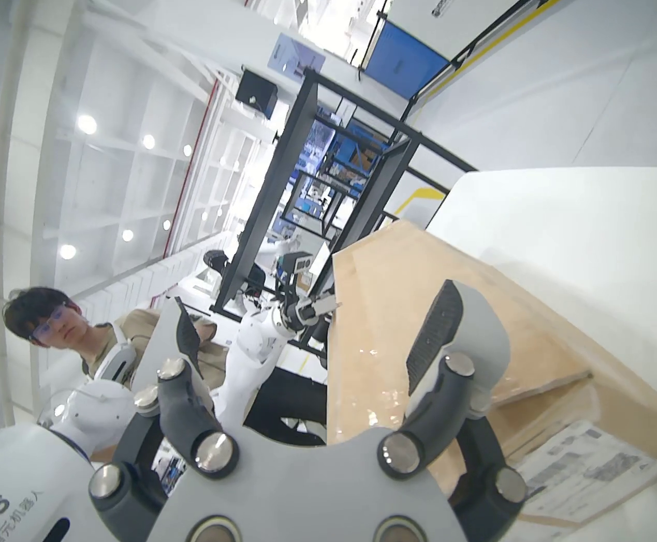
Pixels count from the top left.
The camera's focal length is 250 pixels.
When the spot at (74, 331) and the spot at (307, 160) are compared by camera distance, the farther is the spot at (307, 160).
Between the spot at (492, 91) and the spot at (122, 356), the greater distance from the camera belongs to the spot at (492, 91).
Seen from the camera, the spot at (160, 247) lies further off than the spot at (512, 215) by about 501.5 cm.
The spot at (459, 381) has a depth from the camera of 6.9 cm.
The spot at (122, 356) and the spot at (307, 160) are 319.3 cm apart.
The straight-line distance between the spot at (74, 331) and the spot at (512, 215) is 121.3 cm.
